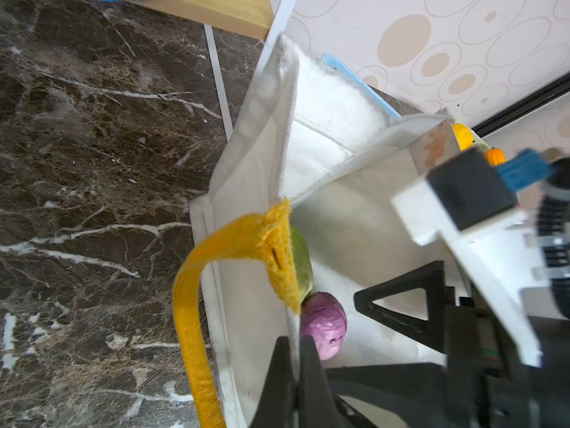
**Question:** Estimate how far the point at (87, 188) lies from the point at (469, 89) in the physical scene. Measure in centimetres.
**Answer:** 82.5

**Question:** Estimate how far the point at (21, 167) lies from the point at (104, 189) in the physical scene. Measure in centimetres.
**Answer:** 6.6

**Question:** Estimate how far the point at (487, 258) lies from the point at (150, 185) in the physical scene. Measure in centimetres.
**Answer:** 30.6

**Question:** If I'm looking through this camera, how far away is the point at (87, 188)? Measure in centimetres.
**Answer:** 25.1

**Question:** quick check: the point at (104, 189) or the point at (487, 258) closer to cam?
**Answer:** point at (487, 258)

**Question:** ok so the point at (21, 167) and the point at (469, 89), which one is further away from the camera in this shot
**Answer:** point at (469, 89)

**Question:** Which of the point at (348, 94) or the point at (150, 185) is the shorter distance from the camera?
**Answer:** point at (348, 94)

